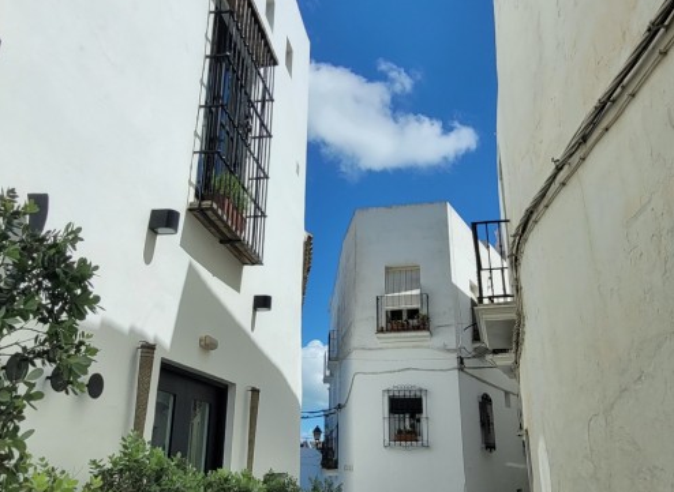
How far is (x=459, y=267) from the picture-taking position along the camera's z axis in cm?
1390

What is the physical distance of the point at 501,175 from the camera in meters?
8.03

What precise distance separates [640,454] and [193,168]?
13.2 feet

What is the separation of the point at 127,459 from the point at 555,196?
284 cm

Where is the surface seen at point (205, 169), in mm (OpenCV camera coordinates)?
(-1130, -645, 5364)

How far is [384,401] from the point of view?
12734mm

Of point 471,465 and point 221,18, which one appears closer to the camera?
point 221,18

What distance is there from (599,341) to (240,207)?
12.2 ft

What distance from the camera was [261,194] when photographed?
658 centimetres

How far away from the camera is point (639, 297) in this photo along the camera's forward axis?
93.3 inches

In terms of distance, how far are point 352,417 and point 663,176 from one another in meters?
11.4

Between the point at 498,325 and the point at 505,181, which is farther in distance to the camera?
the point at 498,325

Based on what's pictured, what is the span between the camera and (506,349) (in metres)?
9.43

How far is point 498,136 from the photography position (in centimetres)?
732

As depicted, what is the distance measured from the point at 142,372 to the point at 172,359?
500 mm

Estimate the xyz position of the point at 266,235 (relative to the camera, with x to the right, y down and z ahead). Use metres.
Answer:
(-0.78, -0.11, 6.94)

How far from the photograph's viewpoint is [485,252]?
15.7 metres

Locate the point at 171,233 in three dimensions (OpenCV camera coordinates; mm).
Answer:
(-1253, -82, 4705)

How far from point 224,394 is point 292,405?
5.40 ft

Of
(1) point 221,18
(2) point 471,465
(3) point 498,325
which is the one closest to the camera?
(1) point 221,18

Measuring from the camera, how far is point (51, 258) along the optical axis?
75.9 inches

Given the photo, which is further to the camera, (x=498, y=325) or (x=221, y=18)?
(x=498, y=325)

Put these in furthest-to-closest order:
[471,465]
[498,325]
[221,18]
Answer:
[471,465], [498,325], [221,18]
